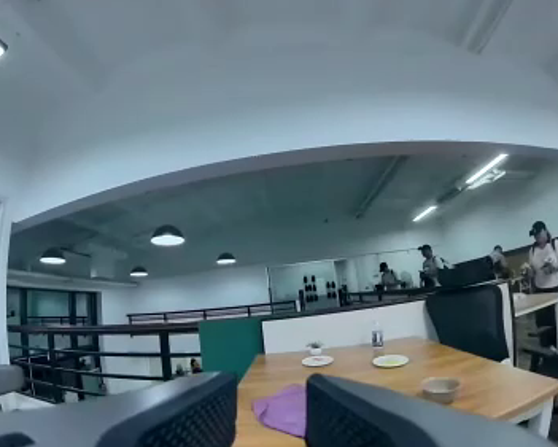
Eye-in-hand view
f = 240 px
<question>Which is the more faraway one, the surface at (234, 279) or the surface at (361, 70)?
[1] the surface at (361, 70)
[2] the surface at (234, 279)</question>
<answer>[2]</answer>
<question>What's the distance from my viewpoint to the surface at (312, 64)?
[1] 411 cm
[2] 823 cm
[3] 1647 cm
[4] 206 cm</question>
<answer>[4]</answer>
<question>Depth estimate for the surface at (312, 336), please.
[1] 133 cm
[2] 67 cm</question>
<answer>[1]</answer>
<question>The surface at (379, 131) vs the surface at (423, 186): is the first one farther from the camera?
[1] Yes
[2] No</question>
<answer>[2]</answer>
